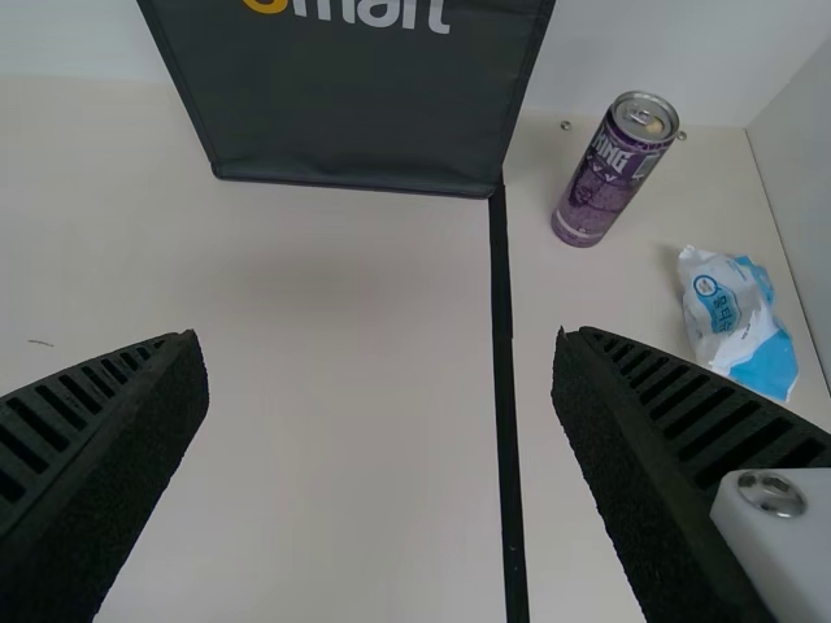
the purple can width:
5cm.
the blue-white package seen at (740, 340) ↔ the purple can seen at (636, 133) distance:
20cm.
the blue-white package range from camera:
43cm.
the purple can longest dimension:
15cm.
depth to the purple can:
39cm.
